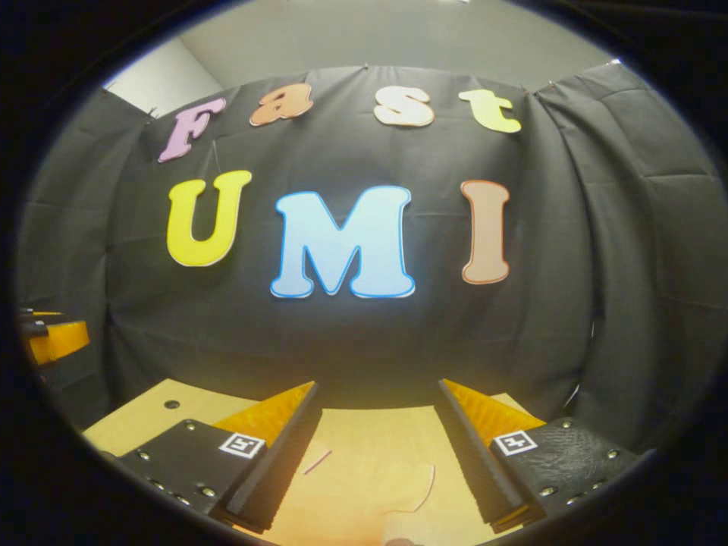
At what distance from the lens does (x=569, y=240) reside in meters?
0.616

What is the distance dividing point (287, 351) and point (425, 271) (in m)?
0.482

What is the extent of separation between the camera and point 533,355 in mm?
588

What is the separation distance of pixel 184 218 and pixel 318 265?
57.1 centimetres

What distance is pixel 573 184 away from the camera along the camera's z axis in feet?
2.089

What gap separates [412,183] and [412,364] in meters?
0.630

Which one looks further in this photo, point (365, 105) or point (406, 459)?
point (365, 105)

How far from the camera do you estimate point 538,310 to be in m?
0.605

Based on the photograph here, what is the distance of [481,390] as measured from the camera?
2.005 ft

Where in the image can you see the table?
[142, 414]

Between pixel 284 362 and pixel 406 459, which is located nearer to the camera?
pixel 406 459

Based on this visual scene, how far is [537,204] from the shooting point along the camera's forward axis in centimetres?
66.8

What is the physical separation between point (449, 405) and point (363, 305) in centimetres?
55.2

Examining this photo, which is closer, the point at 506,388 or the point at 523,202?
the point at 506,388

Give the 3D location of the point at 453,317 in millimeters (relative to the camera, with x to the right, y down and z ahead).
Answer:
(251, 142, 644)

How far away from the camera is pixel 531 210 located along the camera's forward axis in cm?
67.4

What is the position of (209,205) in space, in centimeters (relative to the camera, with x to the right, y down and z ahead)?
(-56.0, -27.6, 72.0)

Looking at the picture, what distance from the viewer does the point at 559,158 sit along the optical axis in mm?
662
